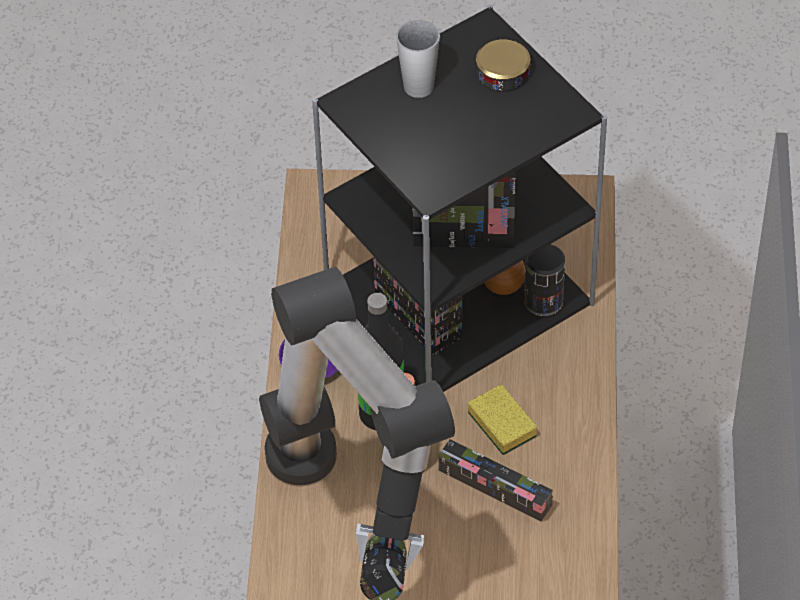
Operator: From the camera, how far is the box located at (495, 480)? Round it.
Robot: 4.1 m
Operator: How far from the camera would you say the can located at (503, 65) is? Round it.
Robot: 4.0 m
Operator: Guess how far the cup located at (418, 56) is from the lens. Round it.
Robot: 3.9 m
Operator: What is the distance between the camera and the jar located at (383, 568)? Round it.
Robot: 3.7 m
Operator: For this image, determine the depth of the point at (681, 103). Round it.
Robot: 5.7 m
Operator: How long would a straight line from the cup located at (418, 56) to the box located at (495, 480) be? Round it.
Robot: 0.7 m
